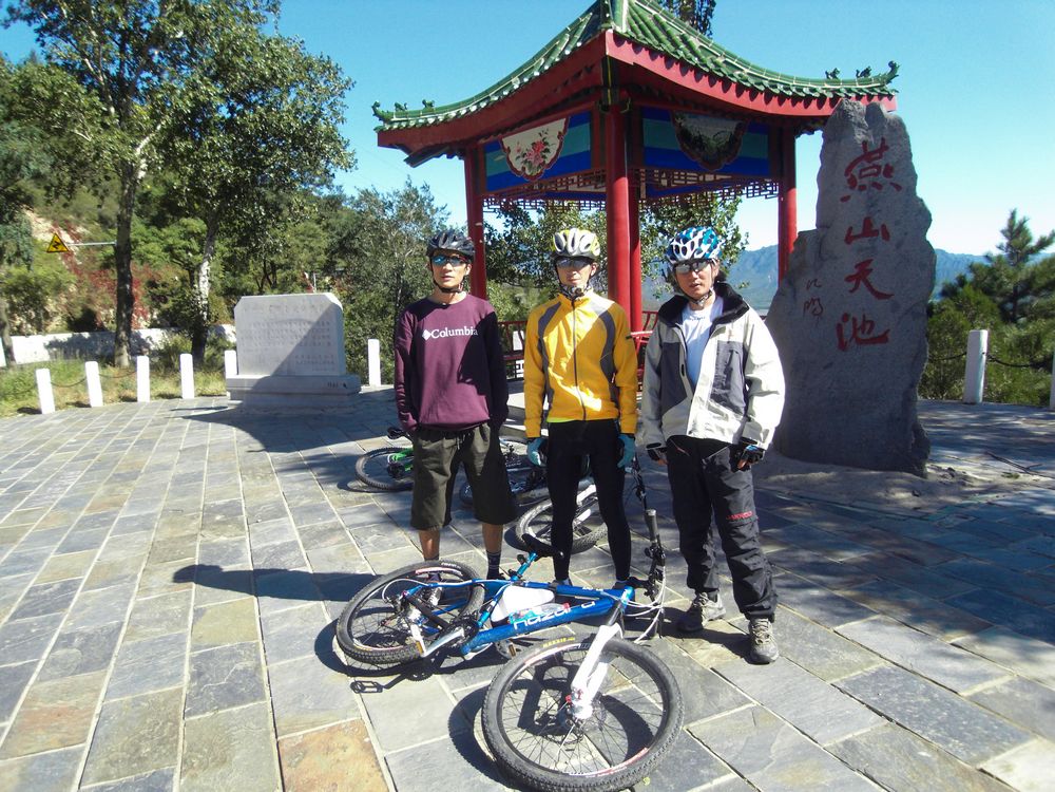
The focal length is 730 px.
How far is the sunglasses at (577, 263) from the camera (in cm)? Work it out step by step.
Endpoints: (554, 264), (595, 264)
Physical size ≈ 18.9 cm
Size in pixels = 595 - 554 = 41 px
Distance = focal length * physical size / size in pixels = 730 * 18.9 / 41 = 336.5 cm
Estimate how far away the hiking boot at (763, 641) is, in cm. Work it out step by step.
Endpoints: (759, 617), (765, 664)
Physical size ≈ 19.8 cm
Size in pixels = sqrt((765 - 759)^2 + (664 - 617)^2) = 47 px
Distance = focal length * physical size / size in pixels = 730 * 19.8 / 47 = 307.5 cm
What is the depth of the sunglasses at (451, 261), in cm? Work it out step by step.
Endpoints: (429, 259), (472, 260)
Physical size ≈ 19.9 cm
Size in pixels = sqrt((472 - 429)^2 + (260 - 259)^2) = 43 px
Distance = focal length * physical size / size in pixels = 730 * 19.9 / 43 = 337.8 cm
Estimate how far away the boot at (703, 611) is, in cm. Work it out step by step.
Endpoints: (676, 627), (721, 600)
Physical size ≈ 23.6 cm
Size in pixels = sqrt((721 - 676)^2 + (627 - 600)^2) = 52 px
Distance = focal length * physical size / size in pixels = 730 * 23.6 / 52 = 331.3 cm
